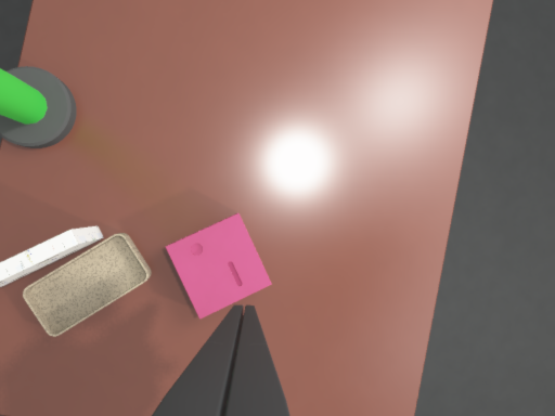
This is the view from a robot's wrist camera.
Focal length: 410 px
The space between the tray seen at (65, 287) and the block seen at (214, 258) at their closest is 3.3 centimetres.
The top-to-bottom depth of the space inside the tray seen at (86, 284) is 1.6 centimetres.
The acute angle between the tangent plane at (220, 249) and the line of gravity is 90°.
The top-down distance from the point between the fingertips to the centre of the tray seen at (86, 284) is 17.1 centimetres.
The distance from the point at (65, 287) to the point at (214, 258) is 17.9 centimetres.
